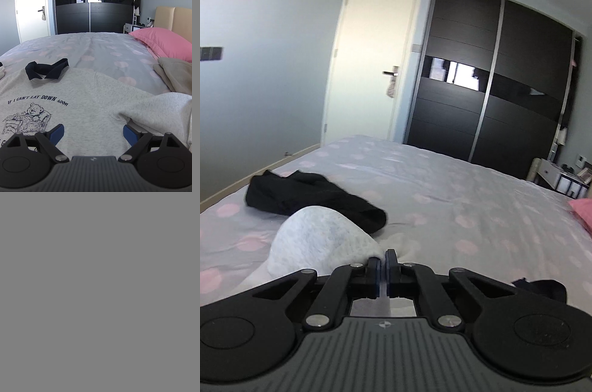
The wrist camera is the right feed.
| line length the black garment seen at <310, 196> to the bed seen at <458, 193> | 62 cm |
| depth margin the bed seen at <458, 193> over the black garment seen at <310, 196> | 41 cm |
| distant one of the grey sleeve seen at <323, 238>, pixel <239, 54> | Pixel <239, 54> |
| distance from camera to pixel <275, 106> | 151 cm |
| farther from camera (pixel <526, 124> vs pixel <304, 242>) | Pixel <526, 124> |
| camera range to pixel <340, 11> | 177 cm |
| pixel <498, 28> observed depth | 164 cm |
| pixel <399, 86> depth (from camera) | 208 cm |
